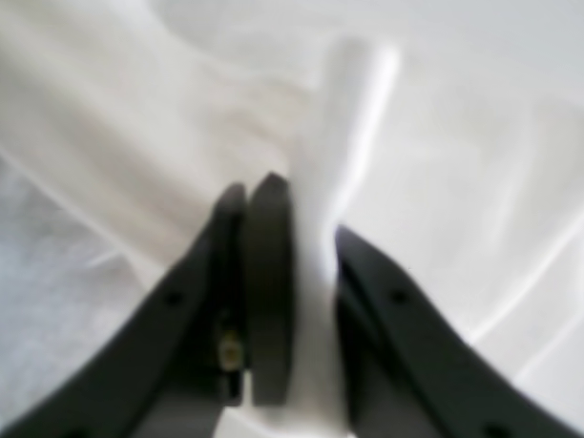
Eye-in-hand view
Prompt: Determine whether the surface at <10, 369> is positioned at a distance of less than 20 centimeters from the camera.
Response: yes

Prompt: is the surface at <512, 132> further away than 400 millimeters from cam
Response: no

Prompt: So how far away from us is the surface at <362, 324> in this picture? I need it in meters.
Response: 0.083 meters

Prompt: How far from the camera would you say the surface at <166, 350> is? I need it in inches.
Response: 2.8 inches

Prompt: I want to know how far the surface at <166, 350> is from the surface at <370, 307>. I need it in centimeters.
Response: 3.2 centimeters

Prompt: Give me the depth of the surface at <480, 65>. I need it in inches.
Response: 7.1 inches

